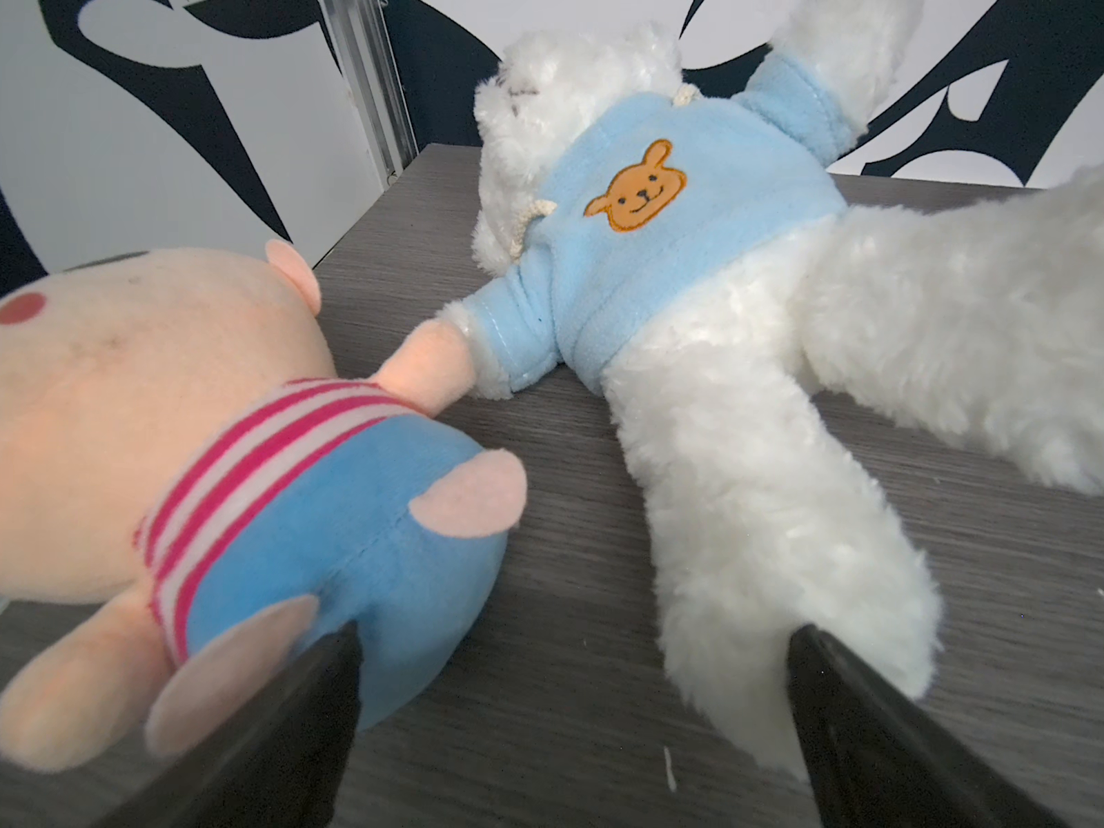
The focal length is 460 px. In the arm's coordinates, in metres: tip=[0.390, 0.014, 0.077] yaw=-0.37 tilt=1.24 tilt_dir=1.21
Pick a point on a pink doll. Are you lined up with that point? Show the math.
Pink doll: pixel (142, 444)
Spot straight below the gripper: (567, 729)
Gap right in the picture ≈ -0.104 m
Gap up in the picture ≈ 0.041 m
Picture right, in the arm's axes = (cos(yaw), sin(yaw)) = (cos(-0.37), sin(-0.37)) = (0.932, -0.362)
Picture up, in the arm's axes = (-sin(yaw), cos(yaw)) = (0.362, 0.932)
Move = gap right * picture right + gap up * picture up = -0.104 * (0.932, -0.362) + 0.041 * (0.362, 0.932) = (-0.082, 0.076) m
Target = tip + move = (0.390, 0.014) + (-0.082, 0.076) = (0.308, 0.090) m
Length of the move = sqrt((-0.082)^2 + 0.076^2) = 0.112 m
Lined up (within 0.02 m)? 0.112 >= 0.02, so no
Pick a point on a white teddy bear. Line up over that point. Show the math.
White teddy bear: pixel (717, 301)
Spot straight below the gripper: (567, 729)
Gap right in the picture ≈ 0.052 m
Gap up in the picture ≈ 0.101 m
Picture right, in the arm's axes = (cos(yaw), sin(yaw)) = (cos(-0.37), sin(-0.37)) = (0.932, -0.362)
Picture up, in the arm's axes = (-sin(yaw), cos(yaw)) = (0.362, 0.932)
Move = gap right * picture right + gap up * picture up = 0.052 * (0.932, -0.362) + 0.101 * (0.362, 0.932) = (0.085, 0.075) m
Target = tip + move = (0.390, 0.014) + (0.085, 0.075) = (0.475, 0.089) m
Length of the move = sqrt(0.085^2 + 0.075^2) = 0.113 m
Lined up before the move (within 0.02 m)? 0.113 >= 0.02, so no
